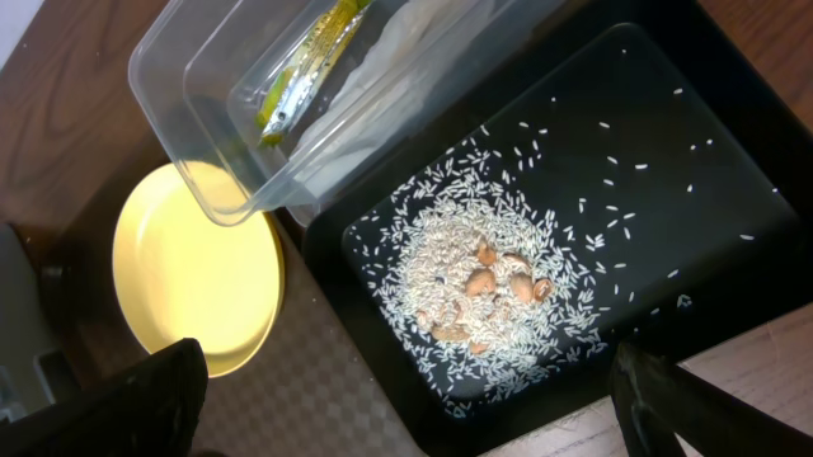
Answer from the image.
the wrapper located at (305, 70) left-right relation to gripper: Left.
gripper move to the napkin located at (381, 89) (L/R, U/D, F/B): Left 1.3cm, up 4.6cm, forward 16.2cm.
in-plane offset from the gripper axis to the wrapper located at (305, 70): Left 6.9cm, up 5.2cm.
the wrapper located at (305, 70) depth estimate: 28.4cm.
